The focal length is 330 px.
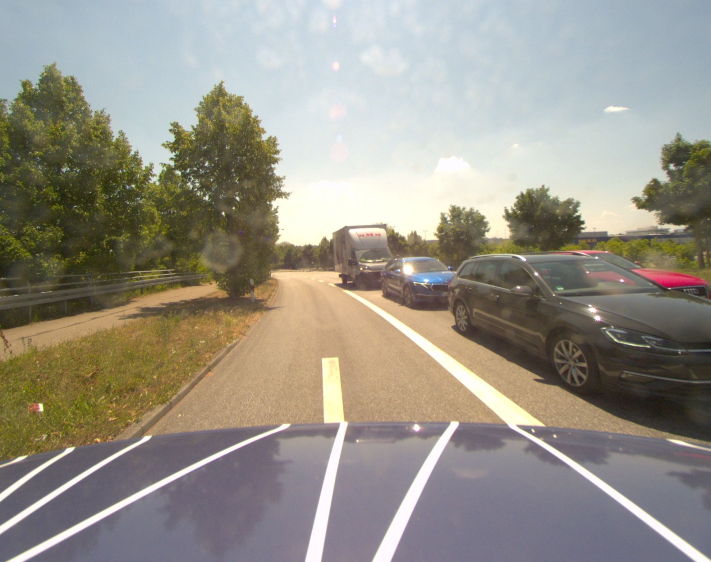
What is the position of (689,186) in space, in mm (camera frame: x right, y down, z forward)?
(18766, -5364, 18790)

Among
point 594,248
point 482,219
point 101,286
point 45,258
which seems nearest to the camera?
point 45,258

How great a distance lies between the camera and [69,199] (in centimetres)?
1155

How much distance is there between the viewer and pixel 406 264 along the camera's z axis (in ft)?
35.6

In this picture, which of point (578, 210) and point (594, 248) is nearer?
point (578, 210)

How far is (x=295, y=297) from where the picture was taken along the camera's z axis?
15.1 metres

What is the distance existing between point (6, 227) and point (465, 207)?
43682 mm

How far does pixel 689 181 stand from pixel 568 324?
23.2 meters

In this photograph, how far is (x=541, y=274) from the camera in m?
4.60

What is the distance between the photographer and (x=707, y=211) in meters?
18.7

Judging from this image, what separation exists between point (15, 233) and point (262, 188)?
8.13 m

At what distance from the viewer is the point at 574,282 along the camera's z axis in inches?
176

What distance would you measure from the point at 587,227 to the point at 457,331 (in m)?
33.3

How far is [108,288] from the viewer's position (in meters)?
12.1

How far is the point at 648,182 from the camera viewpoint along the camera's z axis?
68.6 ft

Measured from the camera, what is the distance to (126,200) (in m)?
12.0

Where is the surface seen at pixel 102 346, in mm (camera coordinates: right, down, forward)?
(-4313, 1107, 5506)

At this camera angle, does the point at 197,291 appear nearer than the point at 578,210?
Yes

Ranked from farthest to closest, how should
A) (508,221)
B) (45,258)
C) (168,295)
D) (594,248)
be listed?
(594,248)
(508,221)
(168,295)
(45,258)

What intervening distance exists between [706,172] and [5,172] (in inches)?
1266

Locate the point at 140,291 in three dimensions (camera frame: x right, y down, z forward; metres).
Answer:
(-10.41, 0.51, 15.48)

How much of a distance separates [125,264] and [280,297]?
6.24m

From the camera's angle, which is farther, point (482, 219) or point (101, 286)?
point (482, 219)
